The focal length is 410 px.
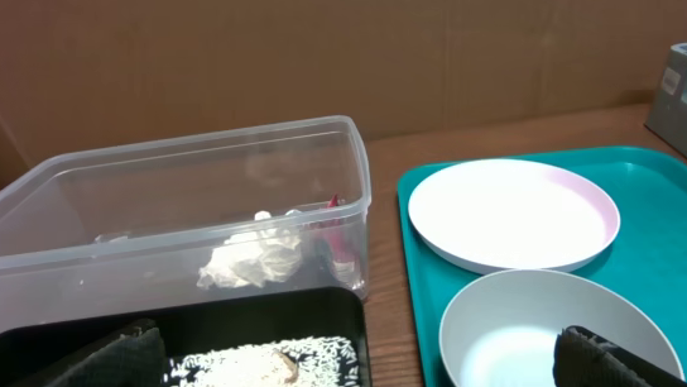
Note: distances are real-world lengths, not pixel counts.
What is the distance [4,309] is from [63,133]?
38.7cm

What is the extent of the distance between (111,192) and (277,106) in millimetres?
245

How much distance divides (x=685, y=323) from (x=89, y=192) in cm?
53.6

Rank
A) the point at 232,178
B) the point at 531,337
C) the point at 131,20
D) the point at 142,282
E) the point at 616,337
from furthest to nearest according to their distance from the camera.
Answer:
the point at 131,20
the point at 232,178
the point at 142,282
the point at 531,337
the point at 616,337

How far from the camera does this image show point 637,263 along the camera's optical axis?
32.1 cm

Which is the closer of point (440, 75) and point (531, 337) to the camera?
point (531, 337)

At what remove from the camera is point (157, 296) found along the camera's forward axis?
0.981 ft

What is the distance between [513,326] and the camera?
0.267 meters

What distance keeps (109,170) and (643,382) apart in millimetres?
467

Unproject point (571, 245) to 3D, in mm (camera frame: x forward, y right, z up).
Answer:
(342, 196, -45)

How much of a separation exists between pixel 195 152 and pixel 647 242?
0.431 meters

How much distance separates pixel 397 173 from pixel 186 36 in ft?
1.068

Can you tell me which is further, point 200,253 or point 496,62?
point 496,62

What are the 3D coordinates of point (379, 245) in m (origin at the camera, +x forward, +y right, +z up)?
(0.387, 0.034, -0.050)

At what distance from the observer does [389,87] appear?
58.0 centimetres

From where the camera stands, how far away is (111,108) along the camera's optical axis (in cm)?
58.8

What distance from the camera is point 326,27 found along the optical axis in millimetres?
536

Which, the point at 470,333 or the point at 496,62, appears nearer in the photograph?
the point at 470,333

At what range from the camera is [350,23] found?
1.755 ft

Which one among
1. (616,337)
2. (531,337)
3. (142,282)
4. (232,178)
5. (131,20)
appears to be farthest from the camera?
(131,20)

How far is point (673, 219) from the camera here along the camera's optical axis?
36.0 cm

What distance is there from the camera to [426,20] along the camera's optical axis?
0.536 meters

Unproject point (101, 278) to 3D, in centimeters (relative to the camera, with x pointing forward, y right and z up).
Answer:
(28.8, -16.7, -5.9)
